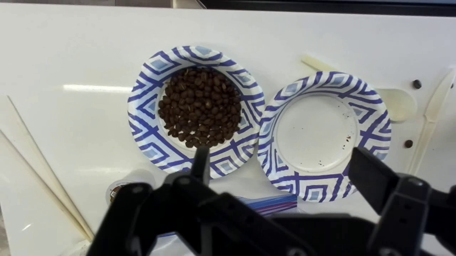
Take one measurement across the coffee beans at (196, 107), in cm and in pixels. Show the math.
Real size ~ 9.7 cm
Edge pixels: (159, 107), (241, 107)
Size in the image = 241 - 159 = 82 px
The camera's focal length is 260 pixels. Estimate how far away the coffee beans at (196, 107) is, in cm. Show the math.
Distance from the camera = focal length * real size / size in the image = 260 * 9.7 / 82 = 30.8 cm
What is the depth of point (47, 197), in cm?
34.7
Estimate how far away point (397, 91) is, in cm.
30.1
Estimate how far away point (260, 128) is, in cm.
28.2
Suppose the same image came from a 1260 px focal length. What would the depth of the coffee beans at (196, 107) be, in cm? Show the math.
Distance from the camera = focal length * real size / size in the image = 1260 * 9.7 / 82 = 149.0 cm
